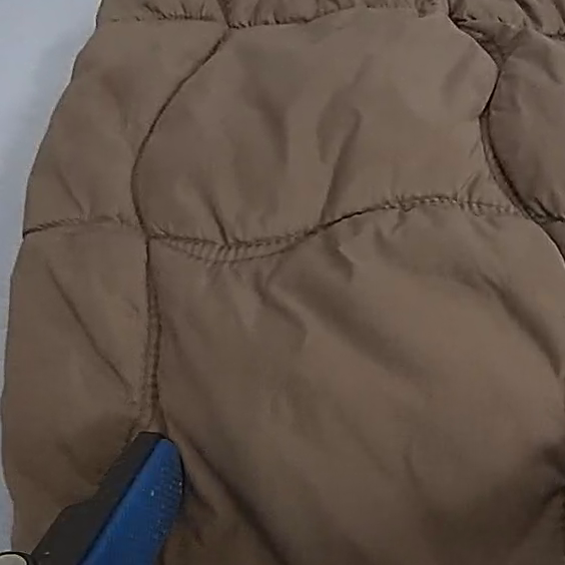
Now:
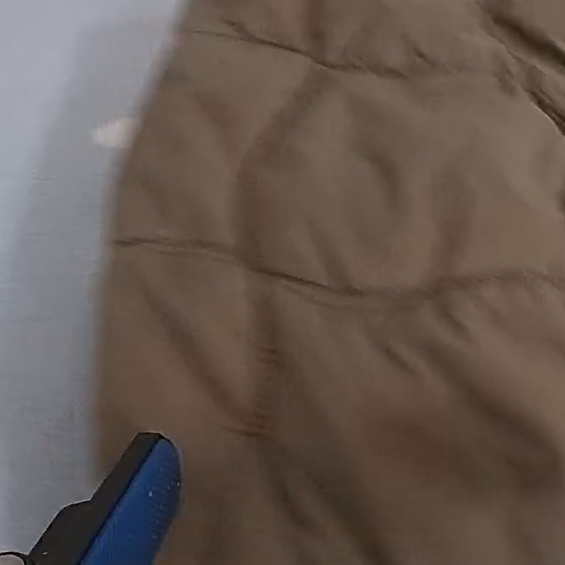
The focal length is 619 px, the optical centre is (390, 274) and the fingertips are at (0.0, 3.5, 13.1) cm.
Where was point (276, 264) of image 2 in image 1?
[164, 227]
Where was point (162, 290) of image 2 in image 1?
[63, 271]
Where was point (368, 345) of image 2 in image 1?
[252, 296]
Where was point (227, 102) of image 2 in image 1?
[131, 79]
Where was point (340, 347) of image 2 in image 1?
[224, 302]
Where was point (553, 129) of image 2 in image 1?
[472, 47]
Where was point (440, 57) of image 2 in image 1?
out of view
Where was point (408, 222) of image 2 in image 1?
[295, 163]
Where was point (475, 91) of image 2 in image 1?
[382, 22]
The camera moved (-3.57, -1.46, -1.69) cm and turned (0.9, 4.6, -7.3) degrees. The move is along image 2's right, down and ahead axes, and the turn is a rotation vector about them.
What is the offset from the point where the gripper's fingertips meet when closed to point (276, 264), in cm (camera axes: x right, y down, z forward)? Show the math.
In image 1: (164, 227)
Lens distortion: large, but it mostly cancels out here
With the camera's turn undone = (164, 227) rotated by (-0.9, -4.6, 7.3) degrees = (114, 203)
Parallax in x = 114 − 276 = -162 px
Pixels from centre = 114 − 390 = -276 px
Depth = (focal length × move right − pixels from centre × move ahead) / parallax = (619 × (-3.57) − (-276) × (-1.69)) / (-162) = (-2209.83 − 466.44) / (-162) = -2676.27 / (-162) = 16.5 cm
Right of the camera = (x − centre x) × depth / focal length = (276 − 390) × 16.5 / 619 = -3.0 cm
Down from the camera = (y − centre y) × depth / focal length = (264 − 274) × 16.5 / 619 = -0.3 cm
Offset = (right, down, depth) − fingertips = (-3.0, -0.3, 16.5) − (0.0, 3.5, 13.1) = (-3.0, -3.8, 3.4) cm
Between the fingers? no
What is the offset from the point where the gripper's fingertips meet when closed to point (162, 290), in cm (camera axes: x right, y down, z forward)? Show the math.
In image 1: (63, 271)
Lens distortion: too large to triangulate
Depth by eye ≈ 15.3 cm
Right of the camera ≈ -5.9 cm
Down from the camera ≈ 0.4 cm
Offset = (right, down, depth) − fingertips = (-5.9, 0.4, 15.3) − (0.0, 3.5, 13.1) = (-5.9, -3.1, 2.2) cm
Between the fingers? no
